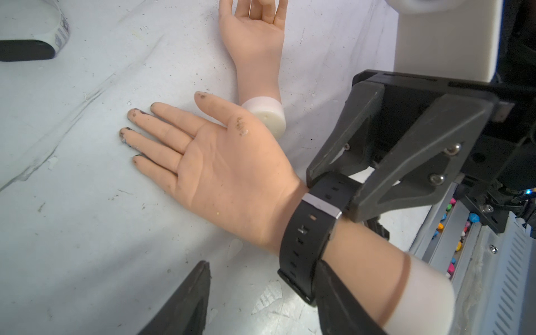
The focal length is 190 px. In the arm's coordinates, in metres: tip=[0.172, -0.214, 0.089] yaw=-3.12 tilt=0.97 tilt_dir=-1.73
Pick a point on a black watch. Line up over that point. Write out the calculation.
Black watch: at (307, 237)
Spot straight below the gripper: (241, 271)
Error right in the picture ≈ 0.020 m
Error up in the picture ≈ 0.015 m
Picture right, in the arm's axes = (cos(yaw), sin(yaw)) = (cos(-3.12), sin(-3.12)) = (-1.000, -0.022)
Picture up, in the arm's axes = (-sin(yaw), cos(yaw)) = (0.022, -1.000)
Move = error right × picture right + error up × picture up = 0.020 × (-1.000, -0.022) + 0.015 × (0.022, -1.000) = (-0.020, -0.015) m
Target = tip + move = (0.172, -0.214) + (-0.020, -0.015) = (0.152, -0.229) m
Length of the move = √((-0.020)² + (-0.015)²) = 0.025 m
Lined up already (within 0.02 m)? 0.025 ≥ 0.02, so no
